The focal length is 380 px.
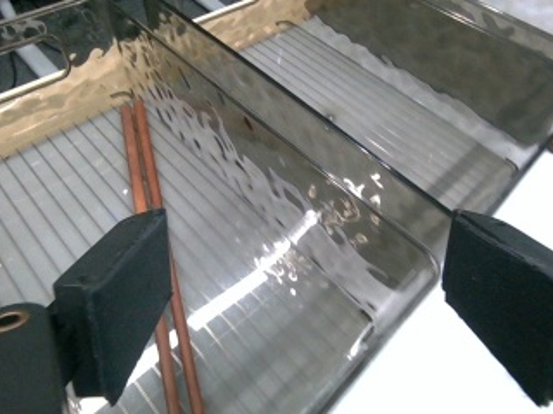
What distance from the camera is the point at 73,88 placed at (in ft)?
0.857

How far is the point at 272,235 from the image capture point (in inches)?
9.04

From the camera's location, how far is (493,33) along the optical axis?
25.9 cm

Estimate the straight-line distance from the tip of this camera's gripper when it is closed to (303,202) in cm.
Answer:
8.1

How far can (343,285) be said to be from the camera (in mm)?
210

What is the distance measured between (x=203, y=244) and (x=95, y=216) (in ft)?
0.226

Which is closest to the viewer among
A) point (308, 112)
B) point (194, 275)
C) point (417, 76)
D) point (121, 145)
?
point (308, 112)

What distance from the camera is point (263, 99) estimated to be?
0.211 m

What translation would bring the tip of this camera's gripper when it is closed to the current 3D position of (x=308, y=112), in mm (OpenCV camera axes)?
(7, -55, 75)

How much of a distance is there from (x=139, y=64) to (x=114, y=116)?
4.6 cm

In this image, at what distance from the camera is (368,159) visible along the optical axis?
0.568 feet

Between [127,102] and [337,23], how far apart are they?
0.203 m

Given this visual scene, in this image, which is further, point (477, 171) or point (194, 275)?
point (477, 171)

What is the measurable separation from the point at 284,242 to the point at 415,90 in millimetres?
187

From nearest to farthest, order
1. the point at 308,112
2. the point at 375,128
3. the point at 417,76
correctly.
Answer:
the point at 308,112 < the point at 375,128 < the point at 417,76

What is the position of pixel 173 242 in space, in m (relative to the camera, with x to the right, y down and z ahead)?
(-0.061, 0.021, 0.222)

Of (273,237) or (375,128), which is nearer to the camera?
(273,237)

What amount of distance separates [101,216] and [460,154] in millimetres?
256

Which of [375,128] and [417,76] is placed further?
[417,76]

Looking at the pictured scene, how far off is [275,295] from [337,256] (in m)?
0.042

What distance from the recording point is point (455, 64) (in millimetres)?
287

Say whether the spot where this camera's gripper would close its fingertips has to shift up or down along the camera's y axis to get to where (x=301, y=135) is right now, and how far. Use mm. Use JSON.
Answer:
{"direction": "up", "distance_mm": 46}

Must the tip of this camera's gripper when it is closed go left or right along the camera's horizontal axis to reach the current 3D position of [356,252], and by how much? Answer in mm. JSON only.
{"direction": "right", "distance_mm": 30}

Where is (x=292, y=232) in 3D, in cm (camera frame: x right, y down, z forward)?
(1.0, 1.5, 21.9)

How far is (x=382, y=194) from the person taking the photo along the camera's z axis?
181mm

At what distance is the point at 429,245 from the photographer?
17.7 centimetres

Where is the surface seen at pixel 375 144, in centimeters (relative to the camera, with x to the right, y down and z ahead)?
(7.5, -4.7, 28.3)
